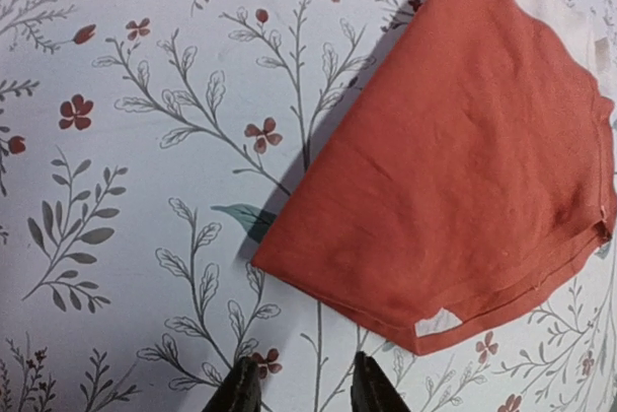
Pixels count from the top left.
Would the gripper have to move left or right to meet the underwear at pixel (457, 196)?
Right
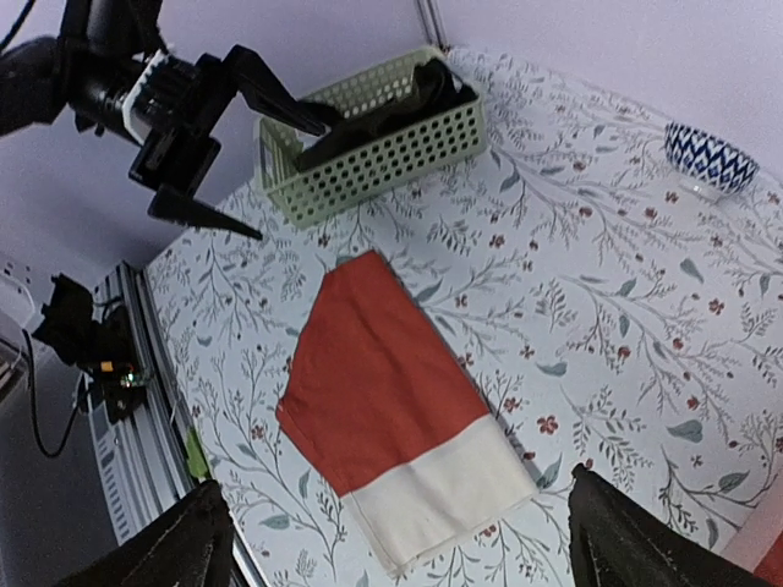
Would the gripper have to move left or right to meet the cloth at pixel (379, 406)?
Left
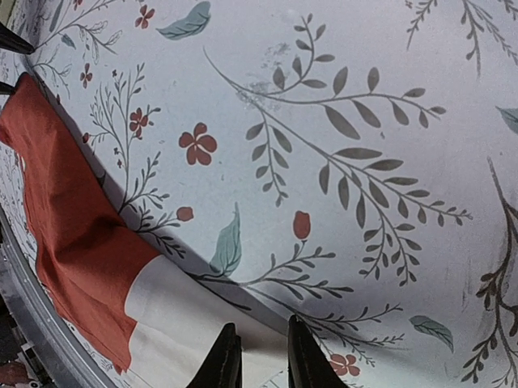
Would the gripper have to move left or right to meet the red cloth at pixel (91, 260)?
Left
